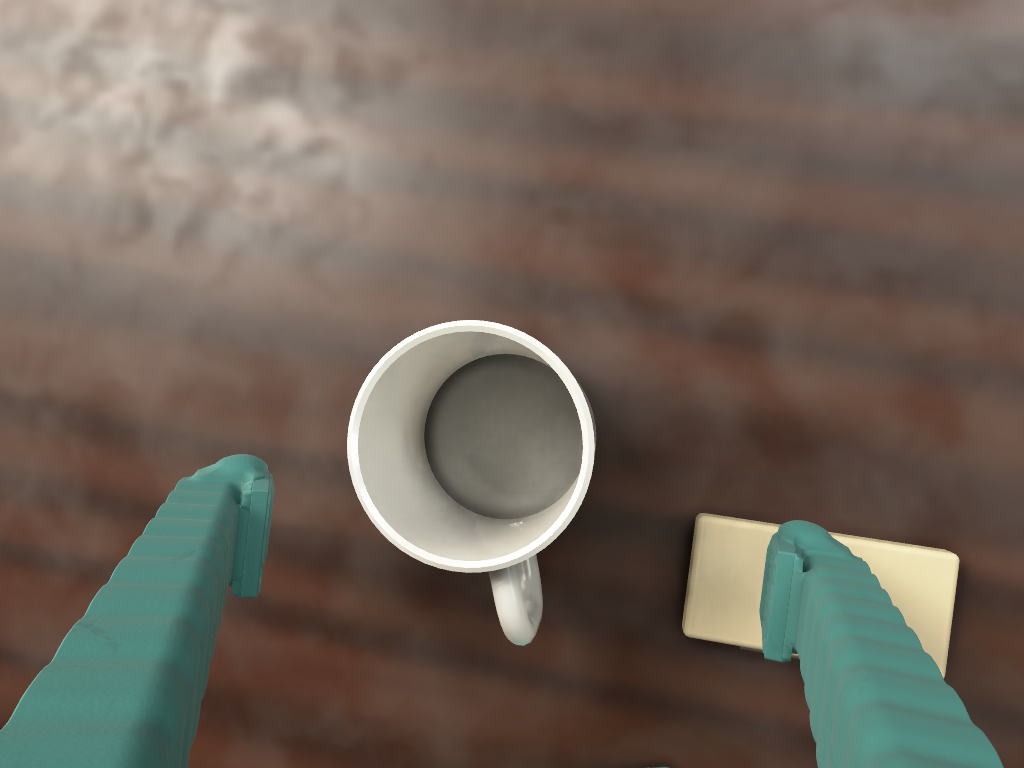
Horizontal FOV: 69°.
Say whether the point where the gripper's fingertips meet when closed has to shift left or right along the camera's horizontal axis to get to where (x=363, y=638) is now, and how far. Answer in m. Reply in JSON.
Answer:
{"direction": "left", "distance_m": 0.075}

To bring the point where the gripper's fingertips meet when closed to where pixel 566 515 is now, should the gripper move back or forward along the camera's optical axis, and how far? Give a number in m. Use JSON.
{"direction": "back", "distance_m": 0.036}

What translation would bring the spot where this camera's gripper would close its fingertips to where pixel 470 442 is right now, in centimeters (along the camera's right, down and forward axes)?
(-2.2, -3.6, 5.9)

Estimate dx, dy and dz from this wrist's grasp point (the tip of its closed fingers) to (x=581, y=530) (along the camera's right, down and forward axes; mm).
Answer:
(31, 5, 56)

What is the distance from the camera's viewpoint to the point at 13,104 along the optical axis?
0.402m

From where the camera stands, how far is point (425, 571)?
36.2 centimetres

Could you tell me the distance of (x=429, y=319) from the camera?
0.366m

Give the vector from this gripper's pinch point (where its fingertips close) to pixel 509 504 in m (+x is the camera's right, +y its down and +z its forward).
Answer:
(-0.003, -0.008, 0.055)

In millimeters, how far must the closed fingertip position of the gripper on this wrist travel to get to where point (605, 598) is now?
77

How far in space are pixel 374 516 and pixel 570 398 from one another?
11.8cm

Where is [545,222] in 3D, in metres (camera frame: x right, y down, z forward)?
(0.016, -0.078, 0.359)

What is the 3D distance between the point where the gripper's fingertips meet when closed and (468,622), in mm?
83

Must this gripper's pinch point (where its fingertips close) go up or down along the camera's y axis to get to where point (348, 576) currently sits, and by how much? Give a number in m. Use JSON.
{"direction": "down", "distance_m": 0.031}

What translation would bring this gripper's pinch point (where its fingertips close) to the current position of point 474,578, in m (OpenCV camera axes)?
(-0.020, 0.029, 0.063)

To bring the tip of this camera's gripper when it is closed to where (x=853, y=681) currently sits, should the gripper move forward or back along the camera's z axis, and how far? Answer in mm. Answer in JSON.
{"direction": "back", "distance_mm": 145}

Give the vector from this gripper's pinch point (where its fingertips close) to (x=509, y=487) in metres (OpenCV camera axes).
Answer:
(-0.003, -0.016, 0.056)

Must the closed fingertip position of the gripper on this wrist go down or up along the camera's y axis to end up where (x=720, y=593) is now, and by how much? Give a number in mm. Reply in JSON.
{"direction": "down", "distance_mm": 28}

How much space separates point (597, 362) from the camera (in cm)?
35.4

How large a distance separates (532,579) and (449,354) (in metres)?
0.104

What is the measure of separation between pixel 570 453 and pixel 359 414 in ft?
0.375
